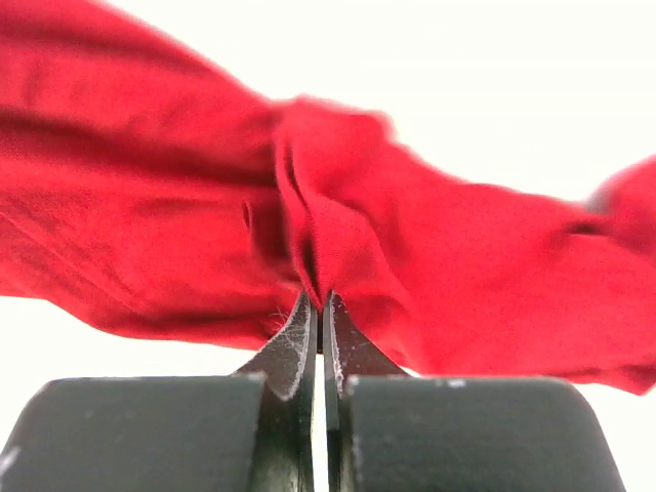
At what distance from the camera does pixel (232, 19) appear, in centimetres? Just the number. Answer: 17.1
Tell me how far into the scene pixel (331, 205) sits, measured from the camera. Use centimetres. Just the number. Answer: 17.0
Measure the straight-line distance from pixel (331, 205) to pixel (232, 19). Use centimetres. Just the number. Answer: 9.1
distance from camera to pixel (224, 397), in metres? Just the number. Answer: 0.033
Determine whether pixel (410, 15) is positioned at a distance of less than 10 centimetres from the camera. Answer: nope
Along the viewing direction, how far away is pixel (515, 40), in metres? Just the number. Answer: 0.210
